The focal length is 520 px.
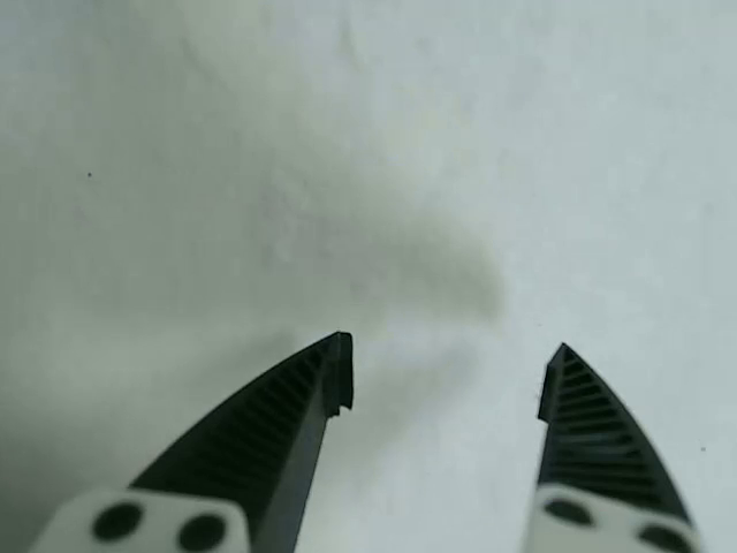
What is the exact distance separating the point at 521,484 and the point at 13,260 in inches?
5.87

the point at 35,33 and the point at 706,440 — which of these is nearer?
the point at 35,33

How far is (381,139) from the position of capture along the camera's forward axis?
0.446ft

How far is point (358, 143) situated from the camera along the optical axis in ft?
0.45

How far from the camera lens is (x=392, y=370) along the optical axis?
143 millimetres

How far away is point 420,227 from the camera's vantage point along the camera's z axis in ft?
0.46

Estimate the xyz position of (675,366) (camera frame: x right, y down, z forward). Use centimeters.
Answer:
(8.4, 2.6, 14.9)

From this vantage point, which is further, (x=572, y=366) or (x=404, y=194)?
(x=404, y=194)

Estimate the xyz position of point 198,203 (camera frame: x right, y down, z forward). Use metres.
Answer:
(-0.047, -0.019, 0.134)

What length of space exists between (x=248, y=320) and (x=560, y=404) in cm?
8.1

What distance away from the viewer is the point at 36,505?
140 mm

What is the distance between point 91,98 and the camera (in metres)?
0.13

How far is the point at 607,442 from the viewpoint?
0.304ft

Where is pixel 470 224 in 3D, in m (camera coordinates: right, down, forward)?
(0.024, -0.014, 0.140)

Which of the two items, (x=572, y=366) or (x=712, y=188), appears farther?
(x=712, y=188)

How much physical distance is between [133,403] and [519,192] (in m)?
0.12

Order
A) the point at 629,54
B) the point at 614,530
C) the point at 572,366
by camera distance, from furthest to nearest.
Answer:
the point at 629,54, the point at 572,366, the point at 614,530

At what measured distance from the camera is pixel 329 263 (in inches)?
5.45

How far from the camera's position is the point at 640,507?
7.9 cm

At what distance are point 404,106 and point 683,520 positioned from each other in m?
0.11

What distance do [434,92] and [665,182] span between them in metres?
0.07

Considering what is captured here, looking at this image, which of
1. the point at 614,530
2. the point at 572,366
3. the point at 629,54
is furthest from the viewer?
the point at 629,54

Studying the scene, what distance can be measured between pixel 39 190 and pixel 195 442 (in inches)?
3.27
